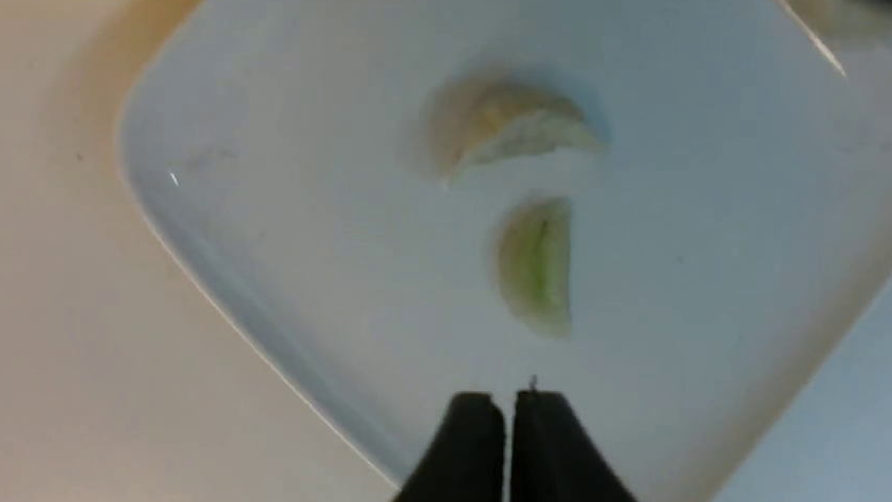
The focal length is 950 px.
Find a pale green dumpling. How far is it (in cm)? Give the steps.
Position in the image: (535, 241)
Edge pixels: (534, 204), (534, 330)
Apparent size = 330 - 204 = 126 px
Real size ~ 4.5 cm
Distance = focal length * real size / apparent size = 950 * 4.5 / 126 = 33.9 cm
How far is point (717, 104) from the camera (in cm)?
36.2
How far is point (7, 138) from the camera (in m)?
0.305
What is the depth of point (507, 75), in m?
0.343
